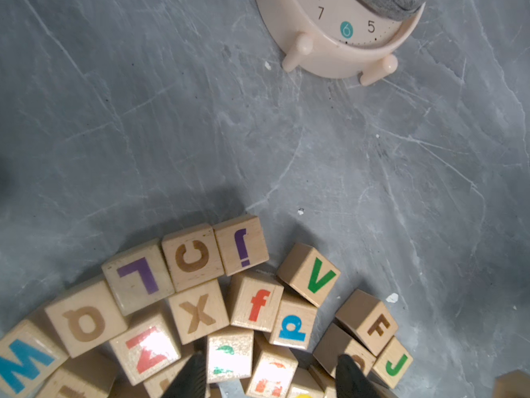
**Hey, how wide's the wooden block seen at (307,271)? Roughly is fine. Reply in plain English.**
It's about 0.04 m across.

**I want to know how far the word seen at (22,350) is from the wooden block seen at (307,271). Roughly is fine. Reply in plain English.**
The distance is about 0.16 m.

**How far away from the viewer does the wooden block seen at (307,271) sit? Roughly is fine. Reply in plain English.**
About 0.18 m from the camera.

